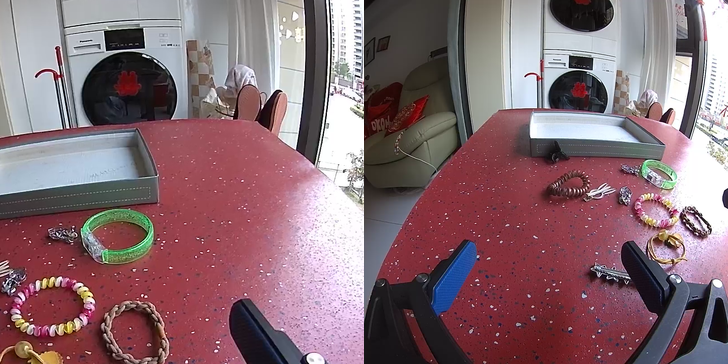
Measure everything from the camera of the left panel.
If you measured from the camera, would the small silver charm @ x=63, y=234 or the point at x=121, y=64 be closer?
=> The small silver charm @ x=63, y=234 sits closer.
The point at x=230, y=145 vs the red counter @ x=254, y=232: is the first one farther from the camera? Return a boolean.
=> true
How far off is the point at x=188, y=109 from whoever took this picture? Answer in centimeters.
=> It's roughly 154.6 cm from the lens.
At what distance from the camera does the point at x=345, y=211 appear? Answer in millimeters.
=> Looks like 353 mm.
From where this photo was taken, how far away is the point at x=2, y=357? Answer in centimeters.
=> It's about 14.0 cm away.
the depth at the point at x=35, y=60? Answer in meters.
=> 1.206 m.
